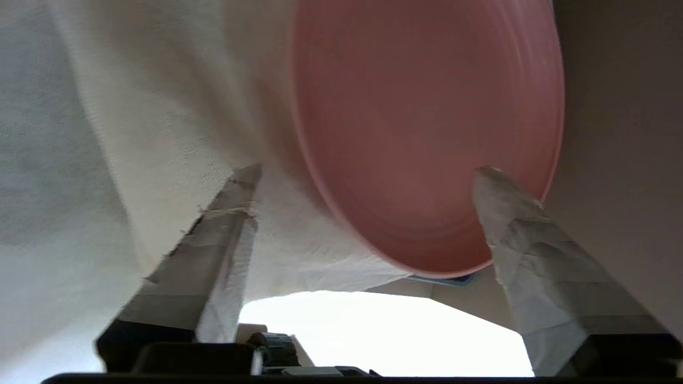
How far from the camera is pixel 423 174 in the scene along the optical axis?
0.20 m

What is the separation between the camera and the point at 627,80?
0.753 ft

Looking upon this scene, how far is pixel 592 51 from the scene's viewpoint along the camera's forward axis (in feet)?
0.80

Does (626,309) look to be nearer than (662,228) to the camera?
Yes

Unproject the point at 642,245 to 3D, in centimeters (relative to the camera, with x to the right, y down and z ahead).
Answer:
(18.5, 3.0, 21.1)

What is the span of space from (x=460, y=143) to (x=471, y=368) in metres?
1.07

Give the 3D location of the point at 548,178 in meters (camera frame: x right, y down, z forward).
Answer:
(0.129, -0.012, 0.215)

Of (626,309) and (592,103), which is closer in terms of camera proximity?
(626,309)

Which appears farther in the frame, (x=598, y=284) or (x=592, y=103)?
(x=592, y=103)

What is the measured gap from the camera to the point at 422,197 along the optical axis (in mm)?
198

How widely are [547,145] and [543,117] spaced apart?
0.061 ft

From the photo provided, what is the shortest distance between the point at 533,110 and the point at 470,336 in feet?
3.24

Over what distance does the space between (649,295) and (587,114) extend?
0.413 ft

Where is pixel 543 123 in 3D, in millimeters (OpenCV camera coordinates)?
(129, -48, 220)

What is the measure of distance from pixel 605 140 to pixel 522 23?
0.339ft

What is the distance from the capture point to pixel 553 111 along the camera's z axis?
21.8 centimetres

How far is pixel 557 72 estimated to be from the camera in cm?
21.4

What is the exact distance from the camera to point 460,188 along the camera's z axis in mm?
207

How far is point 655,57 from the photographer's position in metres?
0.22

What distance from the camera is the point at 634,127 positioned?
0.741 ft

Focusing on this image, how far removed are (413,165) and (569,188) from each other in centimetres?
13.8
